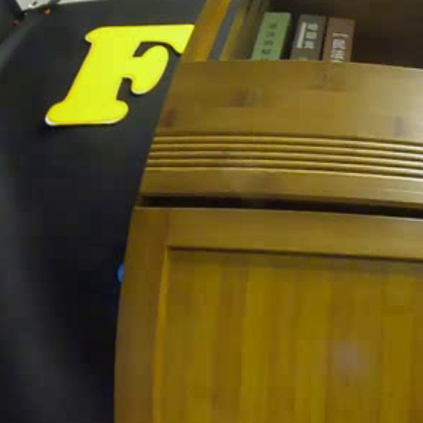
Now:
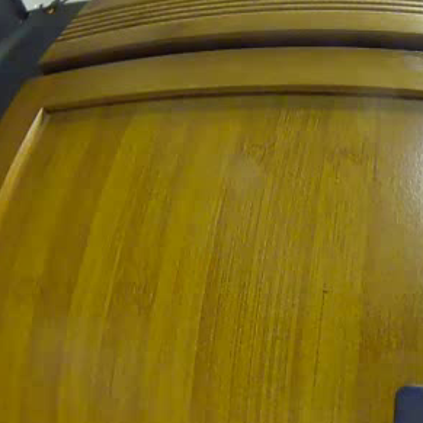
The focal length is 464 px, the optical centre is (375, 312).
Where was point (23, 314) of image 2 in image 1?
[199, 407]
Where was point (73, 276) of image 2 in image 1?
[234, 384]
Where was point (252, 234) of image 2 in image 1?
[347, 362]
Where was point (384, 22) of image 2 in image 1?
[417, 192]
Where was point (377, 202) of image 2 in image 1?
[416, 342]
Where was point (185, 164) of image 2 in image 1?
[298, 313]
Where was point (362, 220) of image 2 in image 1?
[408, 353]
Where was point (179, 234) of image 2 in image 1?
[303, 361]
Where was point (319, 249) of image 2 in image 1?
[385, 371]
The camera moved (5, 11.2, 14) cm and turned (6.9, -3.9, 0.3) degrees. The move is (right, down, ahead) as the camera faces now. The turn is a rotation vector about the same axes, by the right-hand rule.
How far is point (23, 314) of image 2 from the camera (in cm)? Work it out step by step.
Match in image 1: (199, 407)
Lens distortion: too large to triangulate
Estimated depth: about 16.1 cm
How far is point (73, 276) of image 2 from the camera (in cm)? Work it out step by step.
Match in image 1: (234, 384)
Lens distortion: too large to triangulate
Estimated depth: about 16.6 cm
